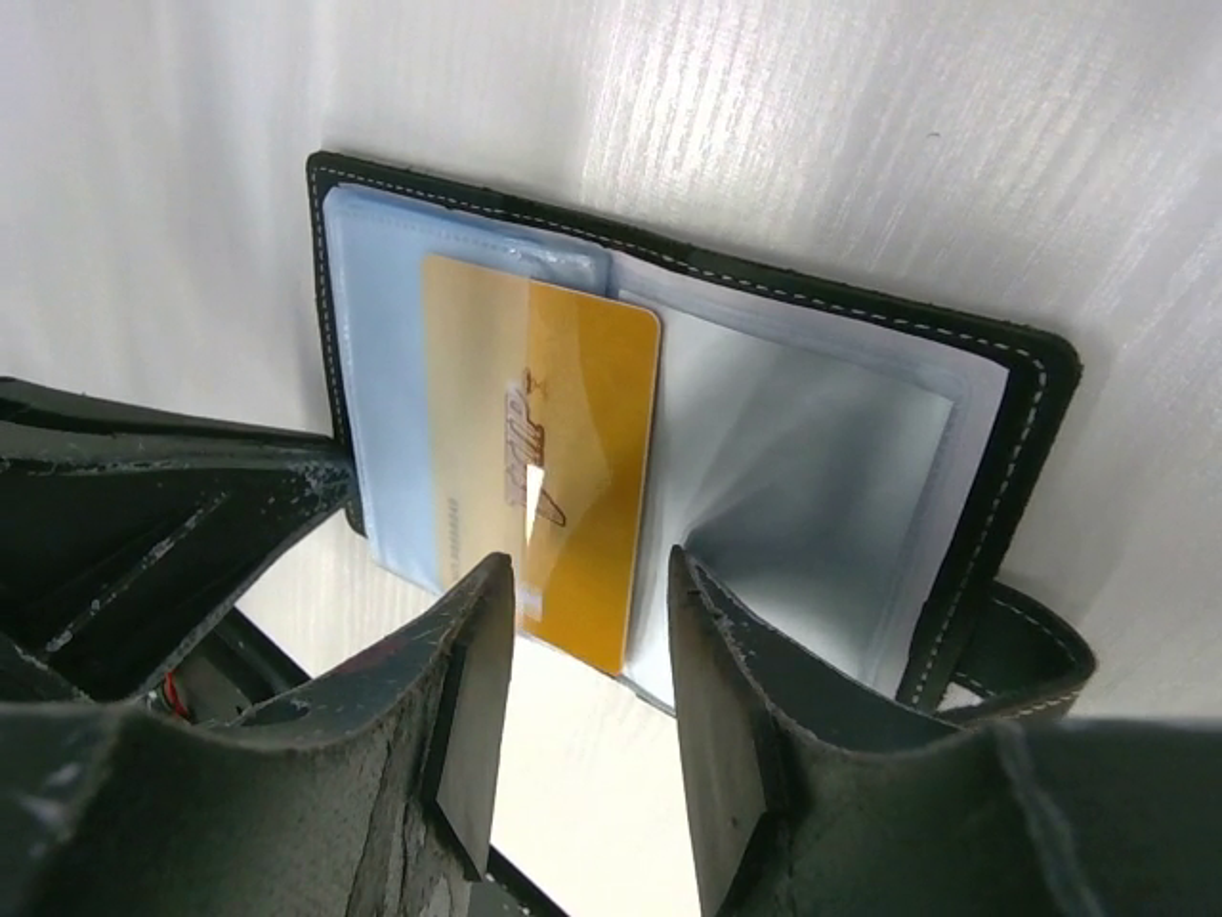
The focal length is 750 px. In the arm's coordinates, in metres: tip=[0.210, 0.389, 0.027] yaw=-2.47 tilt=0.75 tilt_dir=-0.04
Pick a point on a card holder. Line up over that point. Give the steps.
Card holder: at (957, 392)
Going straight down, the gripper lands at: (610, 552)
Gap right in the image ≈ 0.059 m
Gap up in the image ≈ 0.045 m
Image right, in the arm's axes = (cos(yaw), sin(yaw)) = (cos(-2.47), sin(-2.47)) = (-0.783, -0.622)
Image up, in the arm's axes = (-sin(yaw), cos(yaw)) = (0.622, -0.783)
Move = gap right · image right + gap up · image up = 0.059 · (-0.783, -0.622) + 0.045 · (0.622, -0.783) = (-0.018, -0.072) m
New position = tip + move = (0.210, 0.389) + (-0.018, -0.072) = (0.192, 0.317) m
Distance to move = √((-0.018)² + (-0.072)²) = 0.074 m
Lined up before moving (within 0.02 m)? 0.074 ≥ 0.02, so no
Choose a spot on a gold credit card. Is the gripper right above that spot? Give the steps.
Gold credit card: at (541, 371)
Going straight down, the gripper lands at: (610, 552)
Gap right in the image ≈ -0.015 m
Gap up in the image ≈ 0.036 m
Image right, in the arm's axes = (cos(yaw), sin(yaw)) = (cos(-2.47), sin(-2.47)) = (-0.783, -0.622)
Image up, in the arm's axes = (-sin(yaw), cos(yaw)) = (0.622, -0.783)
Move = gap right · image right + gap up · image up = -0.015 · (-0.783, -0.622) + 0.036 · (0.622, -0.783) = (0.034, -0.019) m
New position = tip + move = (0.210, 0.389) + (0.034, -0.019) = (0.244, 0.370) m
Distance to move = √(0.034² + (-0.019)²) = 0.039 m
Lined up (within 0.02 m)? 0.039 ≥ 0.02, so no
